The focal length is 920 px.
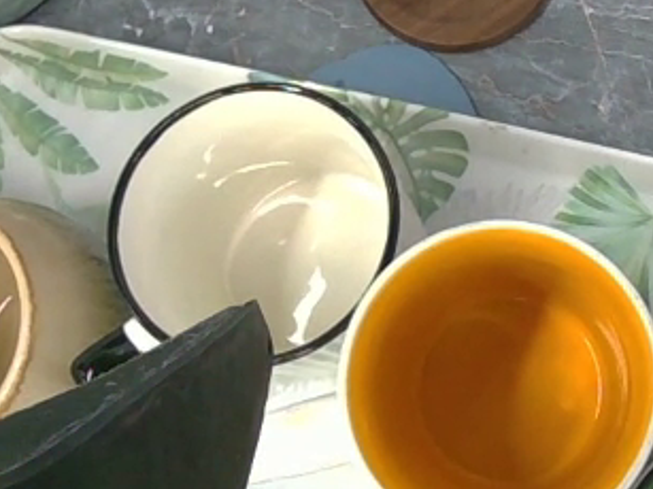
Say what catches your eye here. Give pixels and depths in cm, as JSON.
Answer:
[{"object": "orange-inside mug", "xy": [498, 377], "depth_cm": 35.1}]

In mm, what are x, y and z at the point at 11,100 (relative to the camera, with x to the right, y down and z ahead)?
(-130, -62, 430)

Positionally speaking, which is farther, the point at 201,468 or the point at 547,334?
the point at 547,334

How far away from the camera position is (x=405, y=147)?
1.261 ft

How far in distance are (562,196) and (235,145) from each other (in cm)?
13.6

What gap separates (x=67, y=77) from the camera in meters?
0.426

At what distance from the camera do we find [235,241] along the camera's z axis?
0.334 metres

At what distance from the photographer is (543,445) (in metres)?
0.341

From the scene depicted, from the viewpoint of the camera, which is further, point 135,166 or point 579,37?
point 579,37

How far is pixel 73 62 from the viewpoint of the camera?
42.3 centimetres

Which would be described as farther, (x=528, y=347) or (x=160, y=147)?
(x=528, y=347)

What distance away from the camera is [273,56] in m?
0.412

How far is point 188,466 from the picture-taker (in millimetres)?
122

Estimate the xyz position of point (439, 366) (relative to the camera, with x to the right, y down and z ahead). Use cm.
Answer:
(4.4, 4.7, 35.4)

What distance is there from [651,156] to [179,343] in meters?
0.287

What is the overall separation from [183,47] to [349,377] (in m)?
0.219

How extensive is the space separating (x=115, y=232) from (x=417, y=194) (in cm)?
13.0

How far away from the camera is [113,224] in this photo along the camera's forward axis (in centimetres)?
29.9
